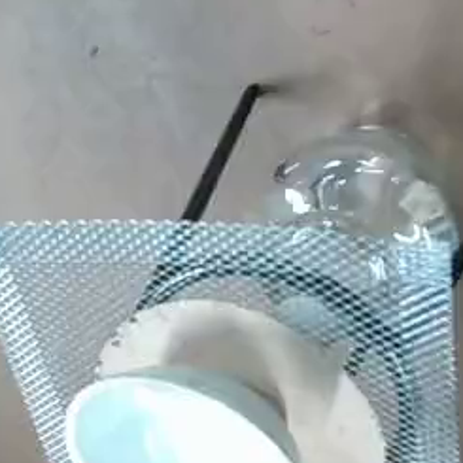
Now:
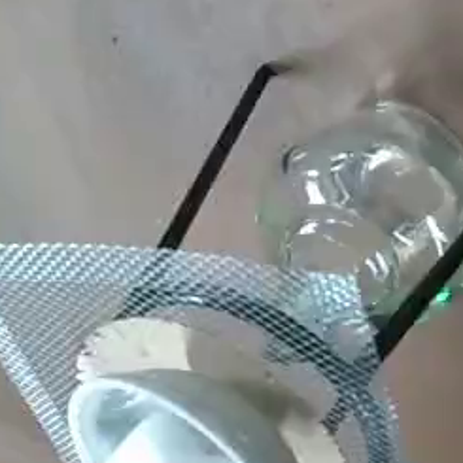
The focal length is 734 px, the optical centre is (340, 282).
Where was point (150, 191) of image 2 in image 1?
[106, 210]
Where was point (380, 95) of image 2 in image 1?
[365, 120]
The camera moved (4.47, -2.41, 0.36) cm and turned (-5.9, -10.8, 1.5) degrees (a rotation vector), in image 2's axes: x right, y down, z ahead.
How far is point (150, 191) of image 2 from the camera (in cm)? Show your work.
In image 1: (106, 210)
Lens distortion: small
Corrected for the turn = (106, 210) rotated by (5.9, 10.8, -1.5) degrees = (246, 141)
Shift in x = 246 - 150 = 96 px
Pixels from centre = 246 - 340 = -94 px
Depth = (focal length * move right - pixels from centre * move ahead) / shift = (734 * 4.47 - (-94) * 0.36) / 96 = (3280.98 - (-33.84)) / 96 = 3314.82 / 96 = 34.5 cm
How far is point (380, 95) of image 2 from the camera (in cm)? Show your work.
In image 1: (365, 120)
Lens distortion: small
Corrected for the turn = (365, 120) rotated by (5.9, 10.8, -1.5) degrees = (503, 31)
Shift in x = 503 - 380 = 123 px
Pixels from centre = 503 - 340 = 163 px
Depth = (focal length * move right - pixels from centre * move ahead) / shift = (734 * 4.47 - 163 * 0.36) / 123 = (3280.98 - 58.68) / 123 = 3222.3 / 123 = 26.2 cm
